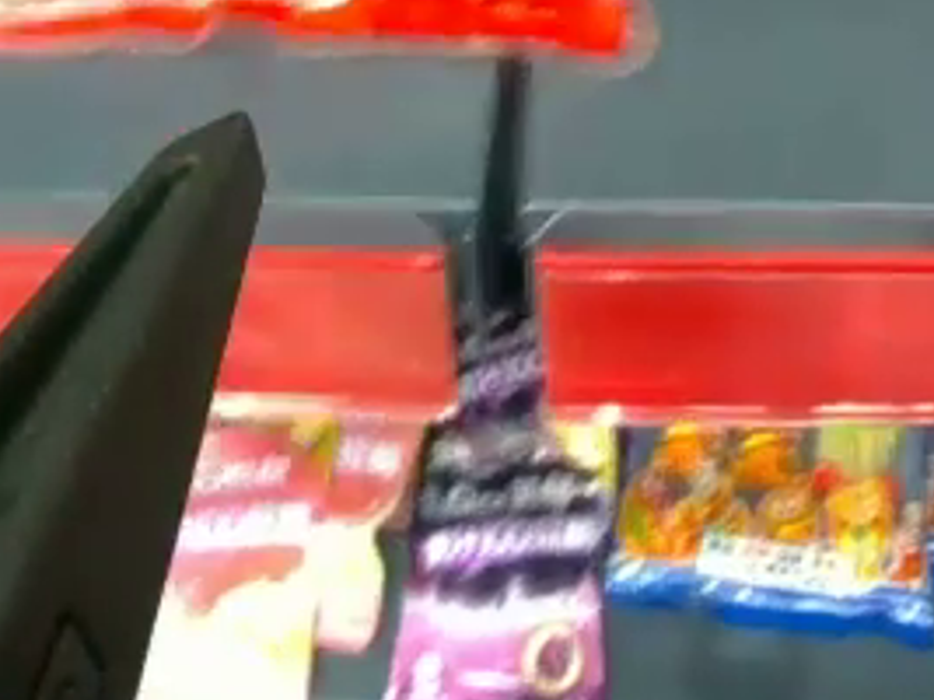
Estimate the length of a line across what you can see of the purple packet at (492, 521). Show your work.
Physical size ≈ 10.8 cm
Opposite edges: (414, 519), (606, 526)
Size in the image = √((606 - 414)² + (526 - 519)²) = 192 px
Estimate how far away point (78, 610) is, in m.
0.080
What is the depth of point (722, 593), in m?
0.566
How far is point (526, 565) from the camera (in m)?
0.596
